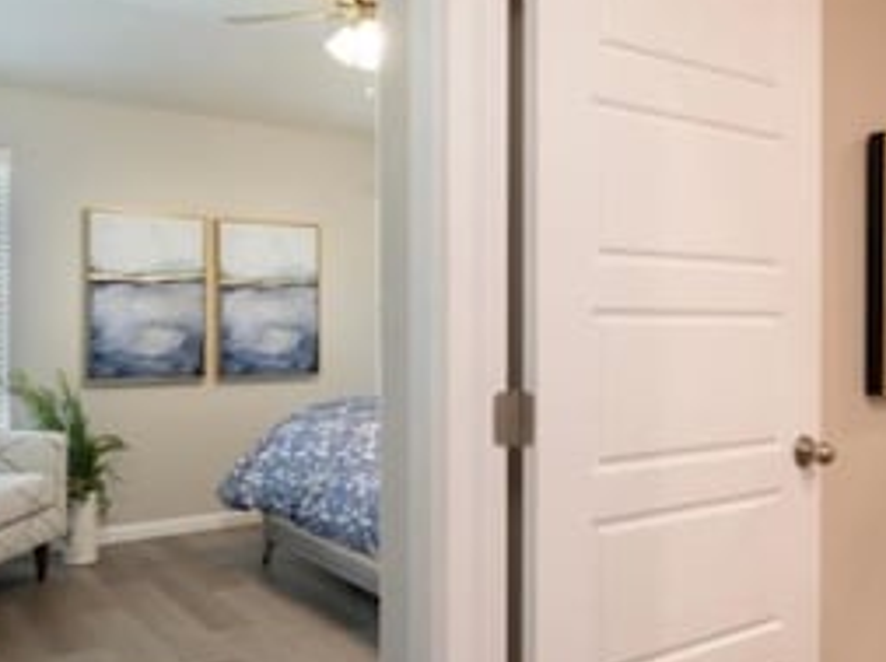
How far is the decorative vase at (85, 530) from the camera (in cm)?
453.5
